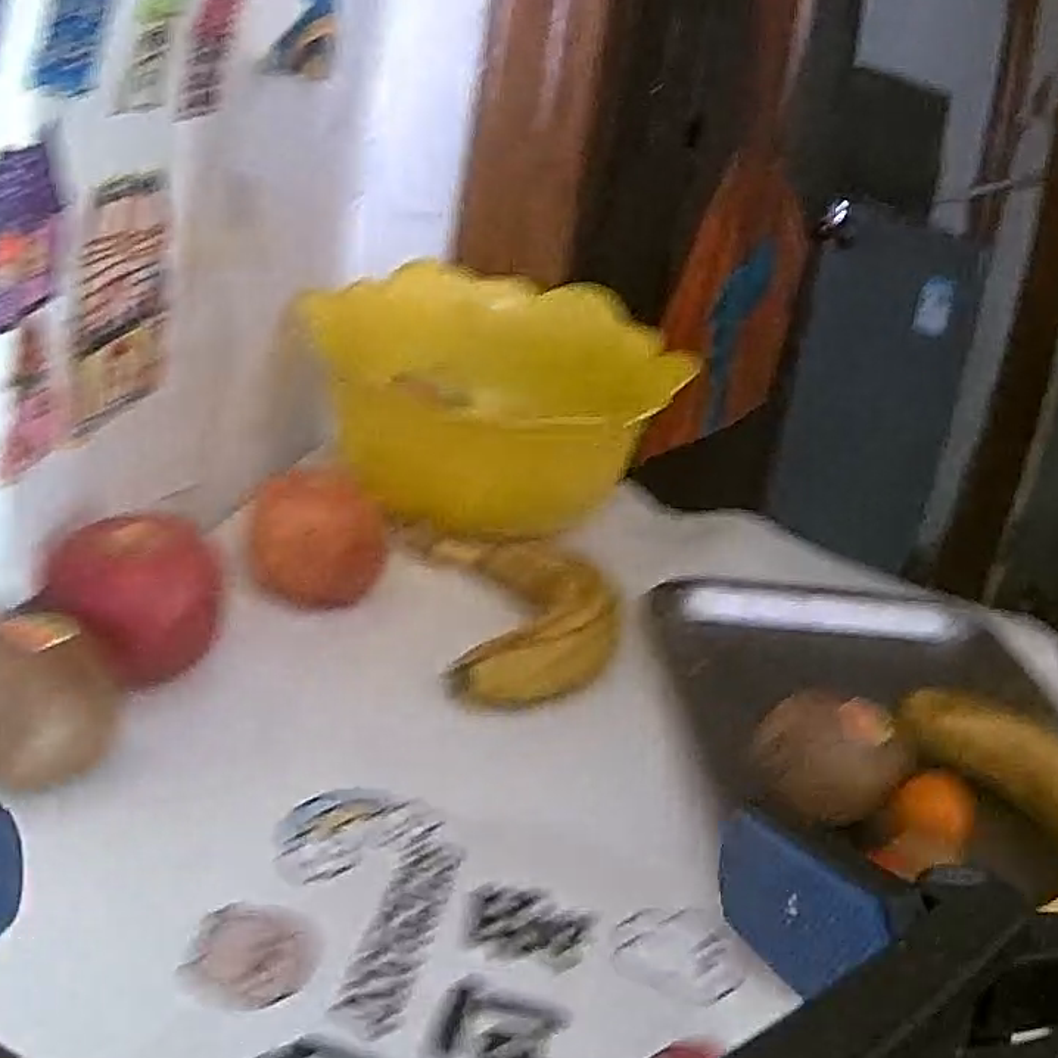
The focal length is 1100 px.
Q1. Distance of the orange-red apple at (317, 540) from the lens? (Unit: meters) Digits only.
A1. 0.483

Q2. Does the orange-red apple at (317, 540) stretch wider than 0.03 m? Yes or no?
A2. Yes

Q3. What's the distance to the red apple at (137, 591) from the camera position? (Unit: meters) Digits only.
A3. 0.391

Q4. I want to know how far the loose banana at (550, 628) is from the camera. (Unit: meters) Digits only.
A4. 0.454

